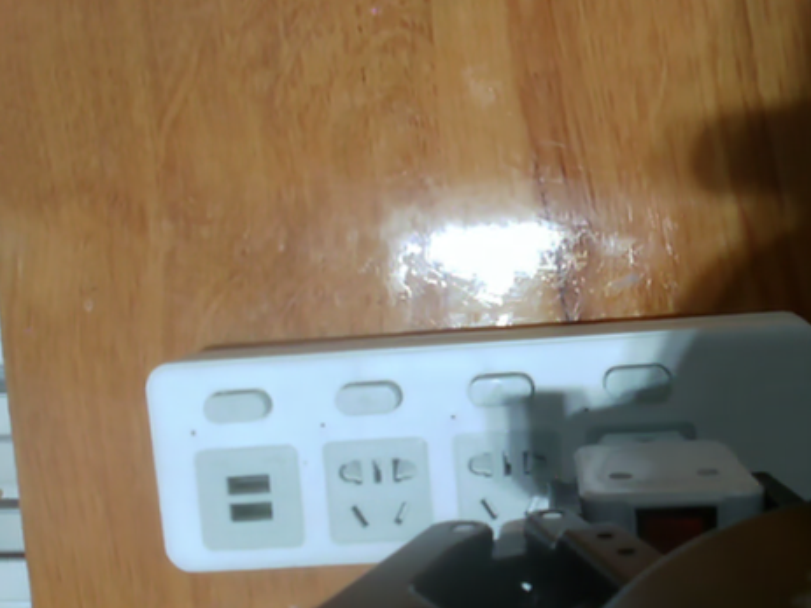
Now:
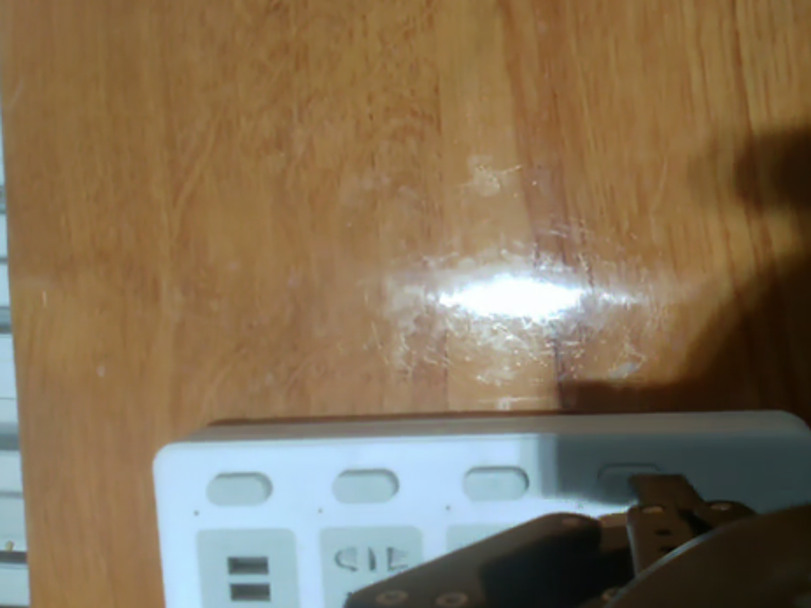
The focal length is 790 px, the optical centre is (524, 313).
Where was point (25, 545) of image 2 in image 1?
[16, 490]
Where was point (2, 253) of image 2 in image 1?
out of view
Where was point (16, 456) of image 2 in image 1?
[3, 398]
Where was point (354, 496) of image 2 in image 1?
[358, 409]
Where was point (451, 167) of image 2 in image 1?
[444, 79]
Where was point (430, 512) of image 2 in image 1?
[435, 422]
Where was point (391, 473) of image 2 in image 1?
[395, 385]
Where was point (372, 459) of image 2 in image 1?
[374, 371]
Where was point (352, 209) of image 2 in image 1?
[344, 126]
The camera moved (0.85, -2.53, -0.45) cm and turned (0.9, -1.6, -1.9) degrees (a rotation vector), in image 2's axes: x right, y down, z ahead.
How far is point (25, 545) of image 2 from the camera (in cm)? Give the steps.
In image 1: (16, 490)
Lens distortion: small
With the camera's turn undone = (16, 490) rotated by (-0.9, 1.6, 1.9) degrees = (39, 484)
Shift in y = 484 − 545 = -61 px
Pixels from centre = 484 − 313 = 171 px
Depth = (focal length × move down − pixels from centre × move ahead) ÷ shift = (790 × (-2.53) − 171 × (-0.45)) ÷ (-61) = (-1998.7 − (-76.95)) ÷ (-61) = -1921.75 ÷ (-61) = 31.5 cm
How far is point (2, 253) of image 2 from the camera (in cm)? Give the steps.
In image 1: out of view, so can't triangulate
Depth ≈ 29.9 cm
